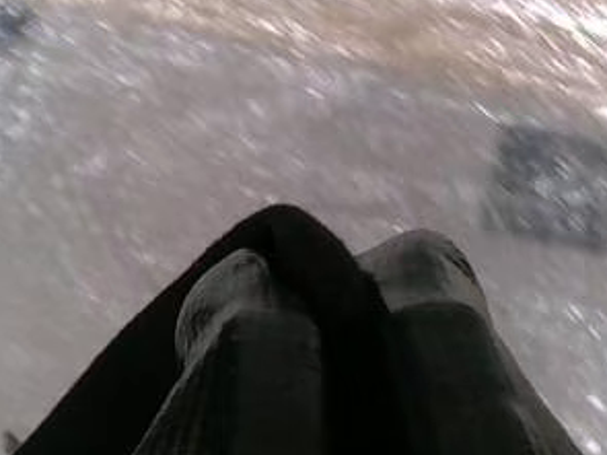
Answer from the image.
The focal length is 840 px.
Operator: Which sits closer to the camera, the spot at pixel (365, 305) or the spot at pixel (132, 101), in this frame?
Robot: Measured from the camera, the closer of the spot at pixel (365, 305) and the spot at pixel (132, 101) is the spot at pixel (365, 305).
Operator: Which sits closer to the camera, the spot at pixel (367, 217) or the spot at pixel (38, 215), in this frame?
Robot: Measured from the camera, the closer of the spot at pixel (367, 217) and the spot at pixel (38, 215) is the spot at pixel (367, 217).
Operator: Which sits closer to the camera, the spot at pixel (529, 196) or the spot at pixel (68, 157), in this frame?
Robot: Measured from the camera, the closer of the spot at pixel (529, 196) and the spot at pixel (68, 157) is the spot at pixel (529, 196).
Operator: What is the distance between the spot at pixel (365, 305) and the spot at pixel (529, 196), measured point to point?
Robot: The vector from the spot at pixel (365, 305) to the spot at pixel (529, 196) has a length of 264 millimetres.
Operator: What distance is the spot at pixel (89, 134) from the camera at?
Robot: By my estimate, the spot at pixel (89, 134) is 370 millimetres from the camera.
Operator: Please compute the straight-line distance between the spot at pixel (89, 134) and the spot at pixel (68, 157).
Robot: The vector from the spot at pixel (89, 134) to the spot at pixel (68, 157) has a length of 17 millimetres.
